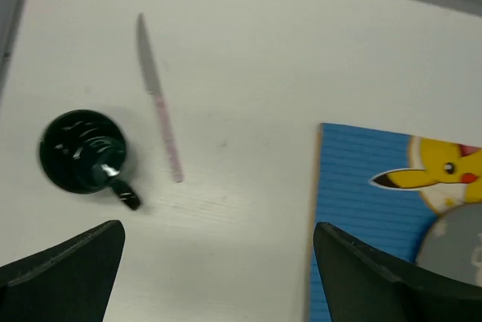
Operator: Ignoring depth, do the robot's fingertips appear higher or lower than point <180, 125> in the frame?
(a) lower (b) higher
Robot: (a)
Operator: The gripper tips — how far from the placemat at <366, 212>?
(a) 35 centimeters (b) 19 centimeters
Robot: (a)
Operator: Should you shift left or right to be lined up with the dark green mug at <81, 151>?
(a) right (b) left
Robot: (b)
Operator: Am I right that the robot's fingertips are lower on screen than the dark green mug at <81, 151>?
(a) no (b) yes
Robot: (b)
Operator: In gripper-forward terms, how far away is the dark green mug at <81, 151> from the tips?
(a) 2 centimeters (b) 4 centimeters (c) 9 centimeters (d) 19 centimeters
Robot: (d)
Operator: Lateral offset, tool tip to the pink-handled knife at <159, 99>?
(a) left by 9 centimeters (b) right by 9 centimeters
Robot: (a)
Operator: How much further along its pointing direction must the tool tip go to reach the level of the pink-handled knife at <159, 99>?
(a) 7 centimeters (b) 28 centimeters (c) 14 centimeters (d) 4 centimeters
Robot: (b)
